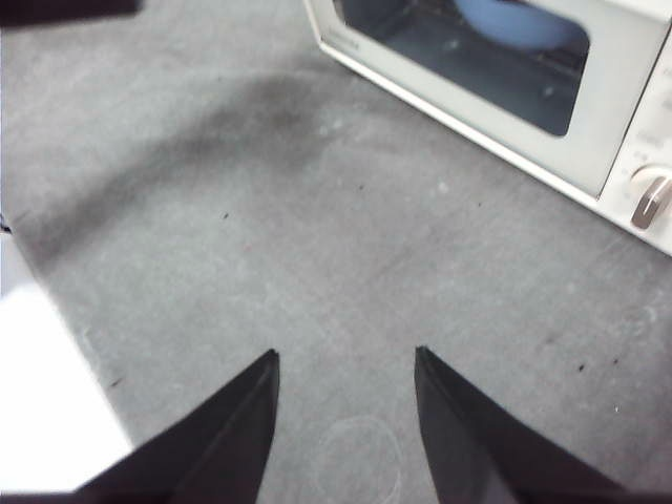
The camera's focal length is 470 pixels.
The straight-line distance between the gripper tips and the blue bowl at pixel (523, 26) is 234 millimetres.
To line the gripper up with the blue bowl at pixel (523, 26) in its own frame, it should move 100 millimetres right and 93 millimetres up.
